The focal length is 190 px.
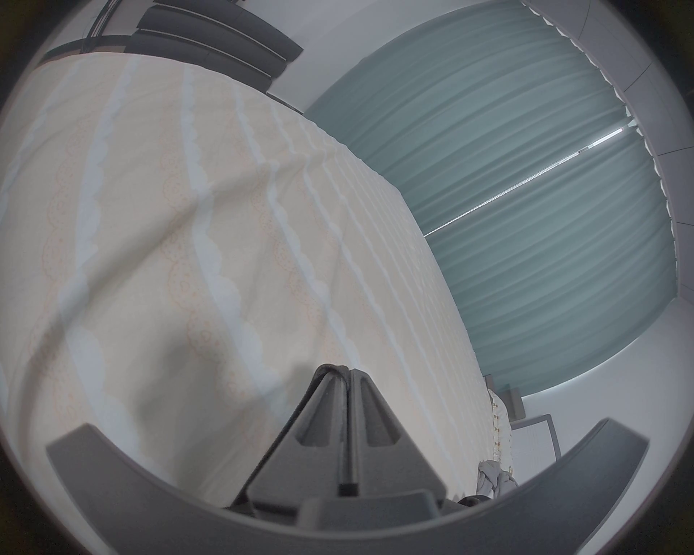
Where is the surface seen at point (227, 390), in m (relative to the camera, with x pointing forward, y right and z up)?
(0.075, -0.058, -0.056)

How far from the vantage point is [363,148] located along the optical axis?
53.35 inches

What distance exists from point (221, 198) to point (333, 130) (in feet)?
6.113

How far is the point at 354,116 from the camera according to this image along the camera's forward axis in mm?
1328

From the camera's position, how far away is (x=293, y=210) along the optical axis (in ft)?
0.575

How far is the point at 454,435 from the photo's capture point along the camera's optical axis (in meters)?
0.253

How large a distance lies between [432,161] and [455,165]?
171 mm

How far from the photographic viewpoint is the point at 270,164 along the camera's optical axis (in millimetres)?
176

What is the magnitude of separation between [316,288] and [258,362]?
3.04 inches

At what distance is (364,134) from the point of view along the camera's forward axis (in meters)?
1.323

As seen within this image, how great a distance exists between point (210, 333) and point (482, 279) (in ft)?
4.852

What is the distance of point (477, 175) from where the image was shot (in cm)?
102.4

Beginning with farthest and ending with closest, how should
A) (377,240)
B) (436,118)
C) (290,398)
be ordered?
(436,118)
(377,240)
(290,398)

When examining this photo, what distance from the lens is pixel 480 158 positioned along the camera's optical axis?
985 mm

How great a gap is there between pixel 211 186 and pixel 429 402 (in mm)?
349

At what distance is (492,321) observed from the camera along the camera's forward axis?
1.156m

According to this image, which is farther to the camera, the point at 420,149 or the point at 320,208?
the point at 420,149

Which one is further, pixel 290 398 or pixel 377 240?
pixel 377 240

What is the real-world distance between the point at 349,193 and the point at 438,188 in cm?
116.7

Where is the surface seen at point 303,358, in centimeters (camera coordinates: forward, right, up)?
(11.5, -2.8, -5.4)

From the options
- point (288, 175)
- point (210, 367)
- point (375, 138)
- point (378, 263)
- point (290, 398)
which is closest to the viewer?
point (210, 367)

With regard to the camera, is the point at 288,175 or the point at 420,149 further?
the point at 420,149

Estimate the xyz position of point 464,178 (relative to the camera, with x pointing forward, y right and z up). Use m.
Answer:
(1.070, 0.821, 0.681)
